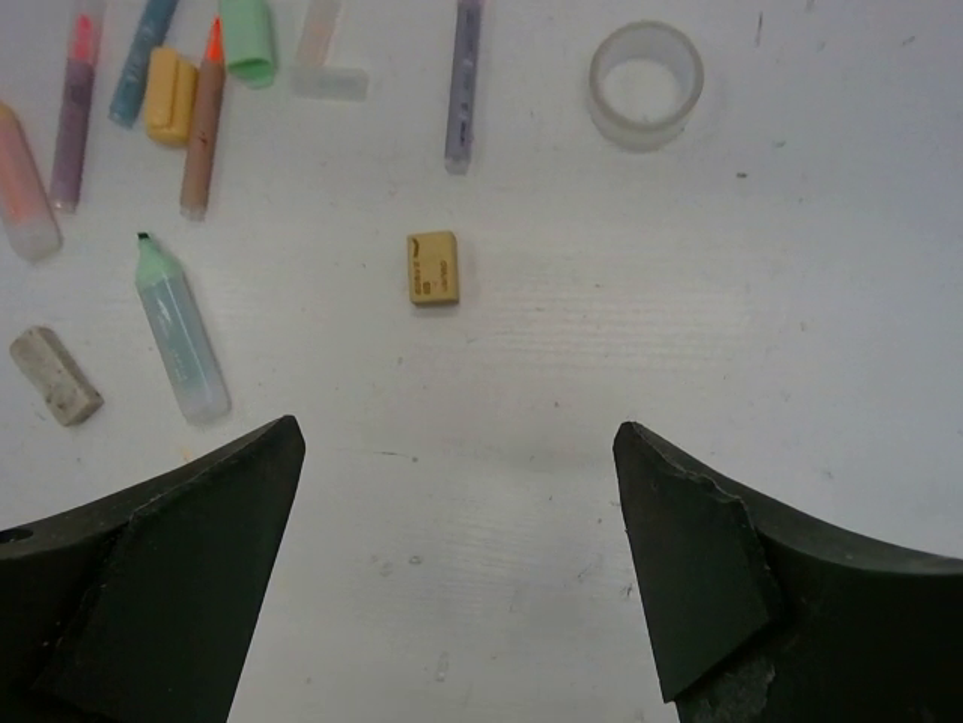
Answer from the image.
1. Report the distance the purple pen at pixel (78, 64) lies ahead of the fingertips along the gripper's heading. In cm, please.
24cm.
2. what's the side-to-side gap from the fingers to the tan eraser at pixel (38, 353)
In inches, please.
Left by 9in.
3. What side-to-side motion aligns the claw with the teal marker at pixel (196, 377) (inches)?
Left by 5in.
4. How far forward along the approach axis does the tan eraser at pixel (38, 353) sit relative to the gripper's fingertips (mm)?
117mm.
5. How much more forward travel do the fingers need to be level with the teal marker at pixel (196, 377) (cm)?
10cm.
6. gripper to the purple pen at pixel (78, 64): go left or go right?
Left.
